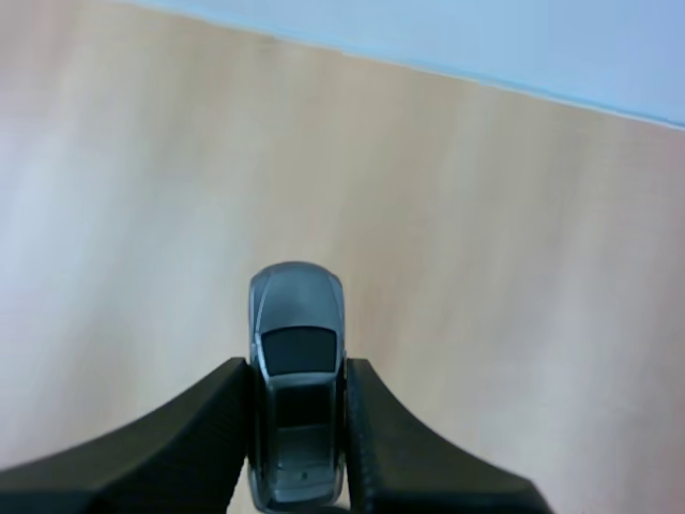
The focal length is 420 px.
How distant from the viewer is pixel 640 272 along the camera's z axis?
0.772ft

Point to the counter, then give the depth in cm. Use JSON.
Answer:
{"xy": [503, 237], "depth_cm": 24.4}

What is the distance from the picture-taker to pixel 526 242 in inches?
9.56

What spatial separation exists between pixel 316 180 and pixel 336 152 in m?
0.022

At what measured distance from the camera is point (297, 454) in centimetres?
10.5

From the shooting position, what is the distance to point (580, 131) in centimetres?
24.6

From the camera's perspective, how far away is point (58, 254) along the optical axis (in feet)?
0.883

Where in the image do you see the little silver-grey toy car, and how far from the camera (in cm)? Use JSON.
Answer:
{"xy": [297, 322], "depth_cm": 10.6}

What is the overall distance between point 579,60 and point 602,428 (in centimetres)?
21.6

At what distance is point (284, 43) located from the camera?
10.56 inches

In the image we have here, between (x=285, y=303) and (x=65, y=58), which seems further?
(x=65, y=58)

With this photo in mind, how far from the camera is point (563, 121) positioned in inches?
9.72

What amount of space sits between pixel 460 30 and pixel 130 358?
29.1 centimetres

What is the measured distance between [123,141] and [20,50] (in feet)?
0.342

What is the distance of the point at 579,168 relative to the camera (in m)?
0.244

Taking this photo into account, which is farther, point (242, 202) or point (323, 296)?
point (242, 202)

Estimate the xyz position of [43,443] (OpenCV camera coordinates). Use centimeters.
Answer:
(-18.9, 11.5, 25.8)

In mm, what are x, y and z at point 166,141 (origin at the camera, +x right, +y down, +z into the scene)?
(-117, -78, 270)

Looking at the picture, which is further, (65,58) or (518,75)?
(65,58)
